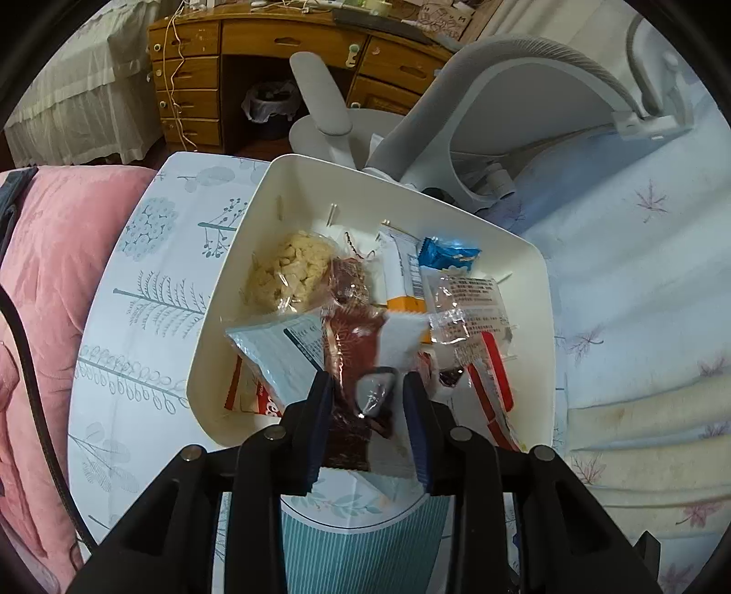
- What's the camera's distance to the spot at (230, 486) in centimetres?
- 6.5 cm
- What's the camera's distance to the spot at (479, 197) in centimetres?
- 46.1 cm
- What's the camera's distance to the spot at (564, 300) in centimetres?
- 40.0 cm
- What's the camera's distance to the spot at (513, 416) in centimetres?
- 26.6 cm
